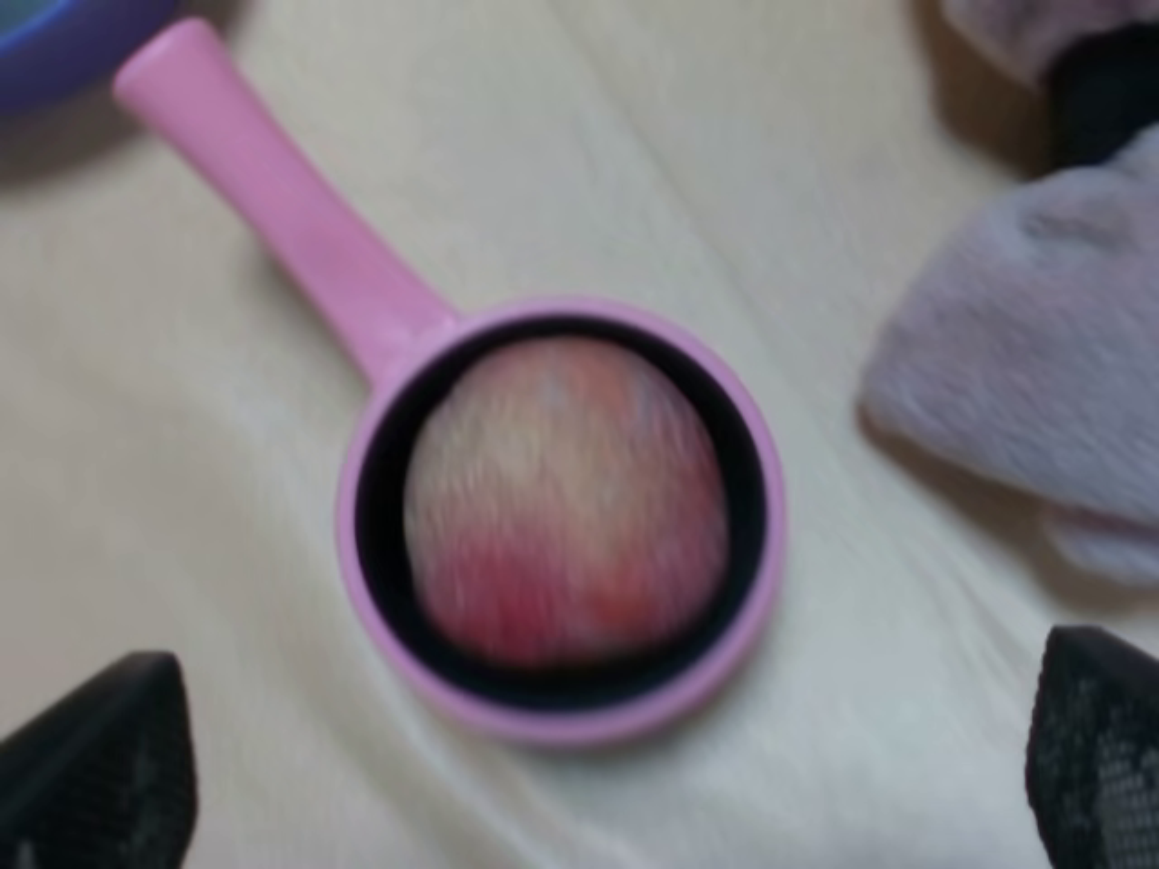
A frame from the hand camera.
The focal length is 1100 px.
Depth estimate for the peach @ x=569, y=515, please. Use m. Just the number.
0.203

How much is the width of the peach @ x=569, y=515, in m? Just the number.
0.063

